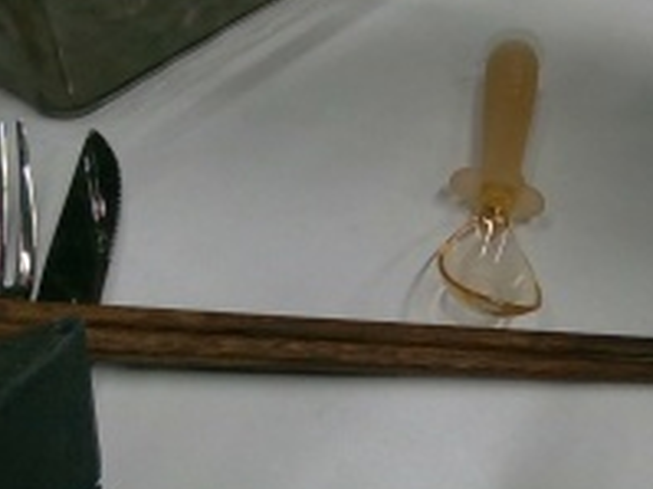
Q1. Point (x=454, y=4) or the long brown wooden chopstick located at (x=333, y=346): which one is nearer the camera?
[A] point (x=454, y=4)
[B] the long brown wooden chopstick located at (x=333, y=346)
A1. B

Q2. I need to know: is point (x=408, y=218) nearer the camera than point (x=569, y=395) is?
[A] Yes
[B] No
A2. B

Q3. Calculate the distance from point (x=585, y=300) to the long brown wooden chopstick located at (x=333, y=346).
[A] 12.9 cm
[B] 7.3 cm
A3. B

Q4. Guess how far point (x=270, y=126) is from the lens.
[A] 14.1 cm
[B] 22.8 cm
[C] 8.8 cm
[D] 5.4 cm
A4. B

Q5. how far away is point (x=582, y=195) from the camera in this shot
[A] 21.8 cm
[B] 12.1 cm
[C] 39.2 cm
A5. A

Q6. How far is point (x=585, y=300) from where the picture was taken?
[A] 27.1 cm
[B] 8.8 cm
[C] 12.8 cm
[D] 18.6 cm
A6. D

Q7. I want to know how far point (x=487, y=385) is from the camera.
[A] 7.7 cm
[B] 11.3 cm
[C] 16.5 cm
[D] 5.3 cm
A7. C

Q8. How far are point (x=582, y=195) and point (x=270, y=126) from each other?
[A] 9.9 cm
[B] 4.5 cm
[C] 21.8 cm
[D] 2.1 cm
A8. A

